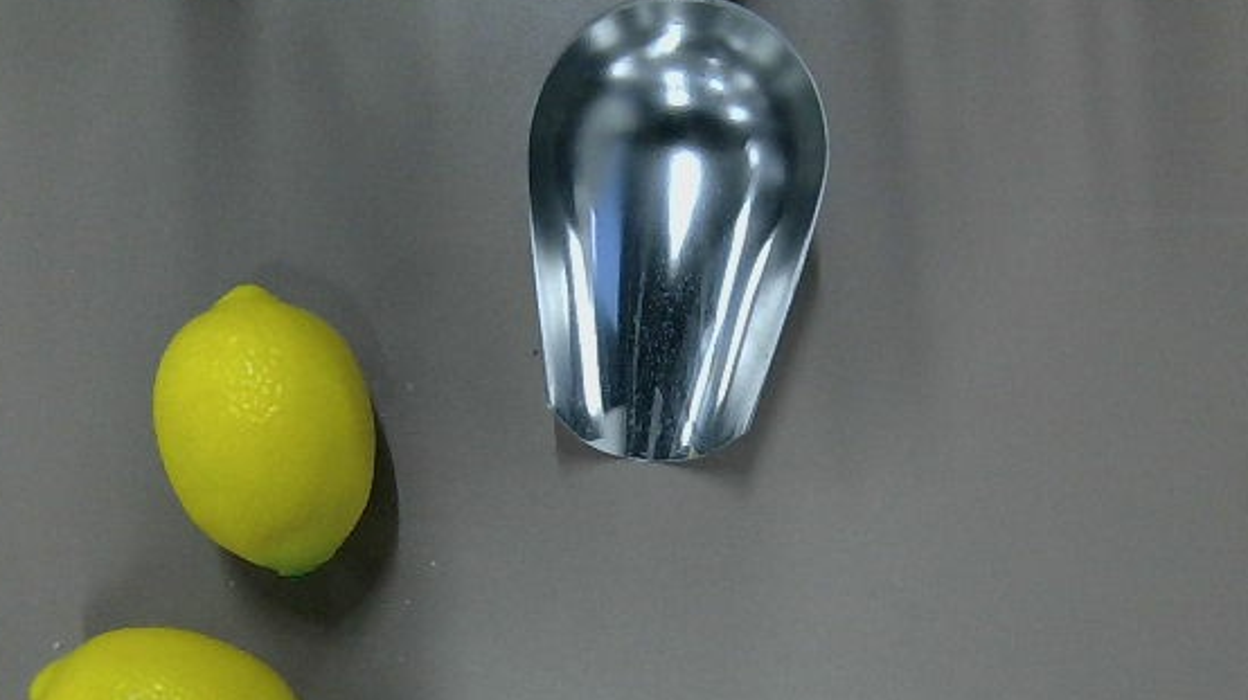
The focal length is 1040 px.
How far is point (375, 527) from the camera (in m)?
0.376
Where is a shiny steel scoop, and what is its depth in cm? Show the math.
Pixel: (679, 124)
Edge pixels: (532, 212), (816, 212)
Size in pixels = 816 - 532 = 284 px
Physical size ≈ 9.4 cm
Distance from the camera = focal length × physical size / size in pixels = 1040 × 9.4 / 284 = 34.4 cm
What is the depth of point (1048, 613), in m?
0.383
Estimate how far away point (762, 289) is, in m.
0.352
